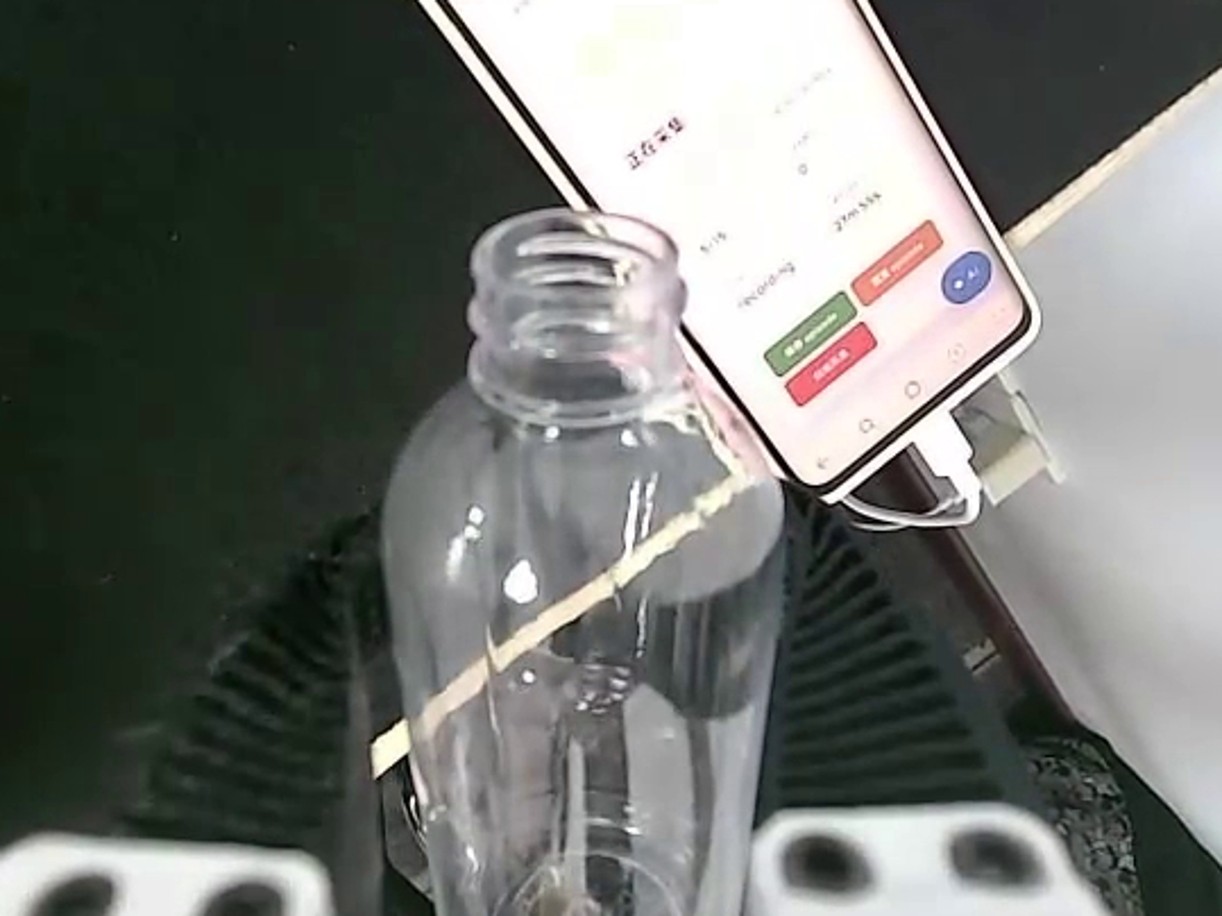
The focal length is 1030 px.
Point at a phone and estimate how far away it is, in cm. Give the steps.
Location: (663, 19)
Opposite edges: (599, 207), (869, 8)
Span in pixels = √((869 - 599)² + (207 - 8)²) = 335 px
Actual span ≈ 7.1 cm
Depth = focal length · actual span / span in pixels = 1030 · 7.1 / 335 = 21.8 cm
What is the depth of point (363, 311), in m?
0.216
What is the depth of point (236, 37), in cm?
19.7
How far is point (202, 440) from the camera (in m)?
0.216
